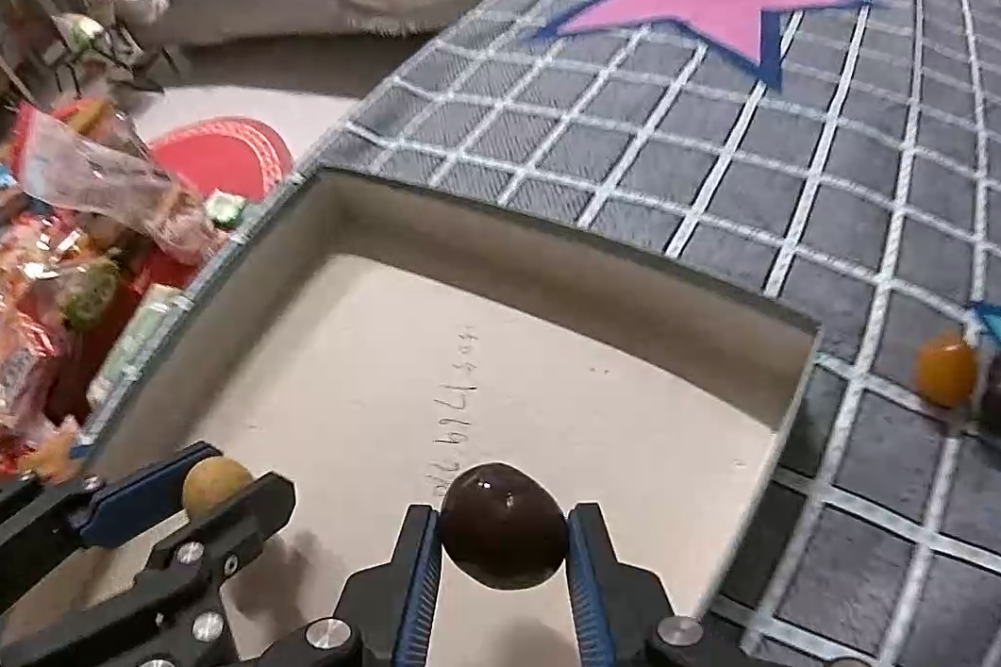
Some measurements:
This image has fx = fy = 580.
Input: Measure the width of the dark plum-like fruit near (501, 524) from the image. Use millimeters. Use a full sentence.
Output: The dark plum-like fruit near (501, 524) has a width of 28mm.
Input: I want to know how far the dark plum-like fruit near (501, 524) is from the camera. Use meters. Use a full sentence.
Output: Seen from the camera, the dark plum-like fruit near (501, 524) lies at a depth of 0.110m.
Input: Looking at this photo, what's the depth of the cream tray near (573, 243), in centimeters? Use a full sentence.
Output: The cream tray near (573, 243) is at a depth of 18.2cm.
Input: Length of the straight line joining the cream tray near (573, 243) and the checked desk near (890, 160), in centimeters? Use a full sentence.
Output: As the crow flies, the cream tray near (573, 243) to the checked desk near (890, 160) is 15.7cm.
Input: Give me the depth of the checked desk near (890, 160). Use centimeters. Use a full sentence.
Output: In this image, the depth of the checked desk near (890, 160) is roughly 19.9cm.
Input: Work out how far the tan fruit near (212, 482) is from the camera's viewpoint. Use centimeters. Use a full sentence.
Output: The tan fruit near (212, 482) lies at roughly 15.9cm from the camera.
